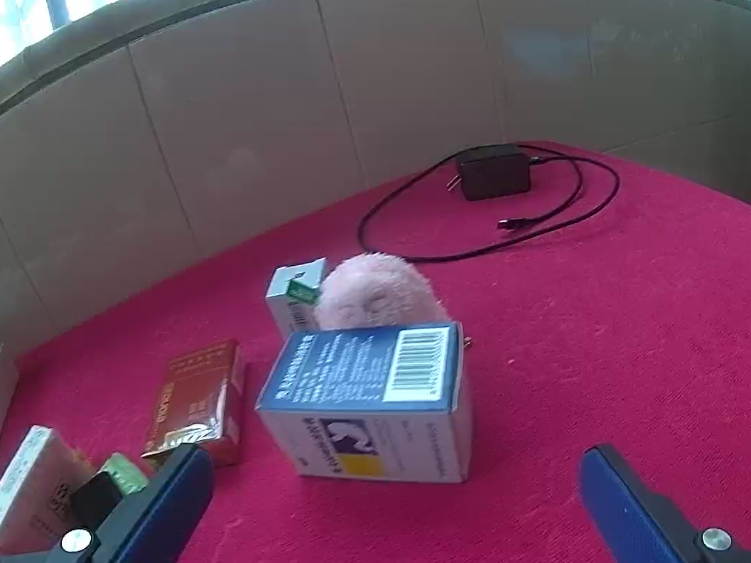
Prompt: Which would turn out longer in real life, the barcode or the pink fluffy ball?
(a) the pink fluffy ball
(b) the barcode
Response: (a)

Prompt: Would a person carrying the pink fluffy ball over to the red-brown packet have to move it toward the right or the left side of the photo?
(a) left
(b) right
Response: (a)

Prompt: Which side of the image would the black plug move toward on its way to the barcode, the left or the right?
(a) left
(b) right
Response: (b)

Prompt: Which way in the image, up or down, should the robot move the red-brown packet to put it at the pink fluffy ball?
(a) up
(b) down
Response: (a)

